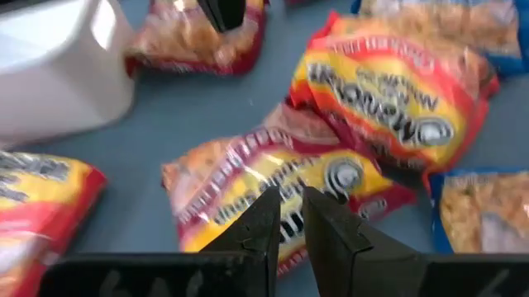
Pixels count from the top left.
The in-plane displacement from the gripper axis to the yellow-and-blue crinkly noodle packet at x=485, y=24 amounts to 150 mm to the right and 77 mm up.
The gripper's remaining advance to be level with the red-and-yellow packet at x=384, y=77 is 68 mm.
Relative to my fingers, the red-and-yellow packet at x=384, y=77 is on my right.
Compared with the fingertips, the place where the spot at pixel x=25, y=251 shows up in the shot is lower.
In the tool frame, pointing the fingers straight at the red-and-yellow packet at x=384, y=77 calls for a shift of 60 mm to the right and 43 mm up.
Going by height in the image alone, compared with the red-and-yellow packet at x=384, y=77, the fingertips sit lower.
